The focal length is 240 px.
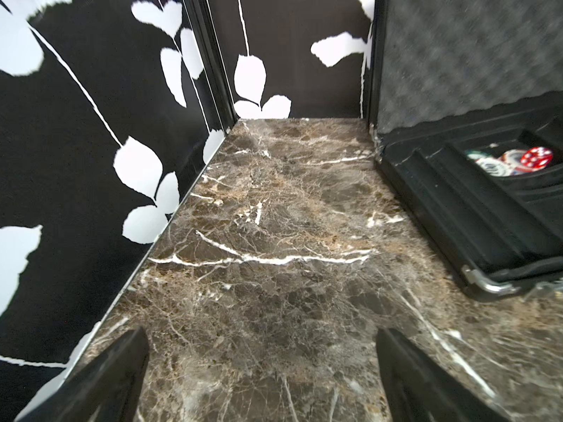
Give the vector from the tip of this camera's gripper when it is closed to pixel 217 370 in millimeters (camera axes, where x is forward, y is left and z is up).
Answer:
(122, 51, -90)

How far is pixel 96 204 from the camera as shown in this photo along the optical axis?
0.923 ft

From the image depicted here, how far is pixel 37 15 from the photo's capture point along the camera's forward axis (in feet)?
0.68

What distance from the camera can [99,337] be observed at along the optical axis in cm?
24.5

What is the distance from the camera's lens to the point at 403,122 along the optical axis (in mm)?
345

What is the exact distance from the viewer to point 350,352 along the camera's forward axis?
22.0cm

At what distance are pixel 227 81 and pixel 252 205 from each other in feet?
1.01

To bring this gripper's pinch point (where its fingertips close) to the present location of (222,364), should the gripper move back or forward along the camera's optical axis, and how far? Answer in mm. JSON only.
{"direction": "forward", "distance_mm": 125}

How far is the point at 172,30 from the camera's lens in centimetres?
37.2

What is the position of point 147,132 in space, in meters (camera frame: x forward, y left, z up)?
(0.345, 0.208, 0.113)

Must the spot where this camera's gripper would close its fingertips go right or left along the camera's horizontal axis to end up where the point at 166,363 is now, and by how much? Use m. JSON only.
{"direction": "left", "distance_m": 0.104}

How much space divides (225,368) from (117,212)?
240 millimetres

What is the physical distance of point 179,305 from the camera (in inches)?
10.25

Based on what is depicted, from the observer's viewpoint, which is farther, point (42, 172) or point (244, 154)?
point (244, 154)

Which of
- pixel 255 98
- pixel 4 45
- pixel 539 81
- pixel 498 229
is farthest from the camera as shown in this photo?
pixel 255 98

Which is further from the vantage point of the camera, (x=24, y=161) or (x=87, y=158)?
(x=87, y=158)

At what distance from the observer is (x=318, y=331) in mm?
233

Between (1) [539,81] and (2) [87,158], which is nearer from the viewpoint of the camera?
(2) [87,158]

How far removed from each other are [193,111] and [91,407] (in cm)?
46.4

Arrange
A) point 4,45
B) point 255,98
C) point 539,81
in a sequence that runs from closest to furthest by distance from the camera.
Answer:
point 4,45
point 539,81
point 255,98

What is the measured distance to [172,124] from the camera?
39.6 centimetres

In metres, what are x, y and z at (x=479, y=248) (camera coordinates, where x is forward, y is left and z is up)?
(0.255, -0.194, -0.034)

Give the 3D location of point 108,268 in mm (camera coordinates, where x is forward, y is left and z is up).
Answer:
(305, 238, -74)

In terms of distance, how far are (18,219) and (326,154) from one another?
39.6 cm

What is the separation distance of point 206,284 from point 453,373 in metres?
0.24

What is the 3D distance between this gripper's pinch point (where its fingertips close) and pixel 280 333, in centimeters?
15.2

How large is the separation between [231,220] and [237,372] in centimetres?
17.5
